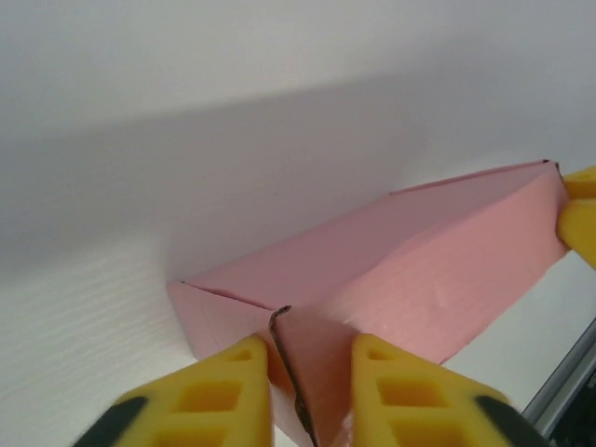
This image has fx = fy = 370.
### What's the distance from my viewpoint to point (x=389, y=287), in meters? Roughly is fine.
0.10m

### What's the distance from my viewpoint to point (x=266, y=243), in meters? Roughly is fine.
0.19m

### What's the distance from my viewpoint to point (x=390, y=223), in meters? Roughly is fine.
0.14m

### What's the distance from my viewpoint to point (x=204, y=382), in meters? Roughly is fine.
0.07m

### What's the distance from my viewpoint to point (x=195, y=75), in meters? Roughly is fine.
0.17m

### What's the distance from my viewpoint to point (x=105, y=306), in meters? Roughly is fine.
0.15m

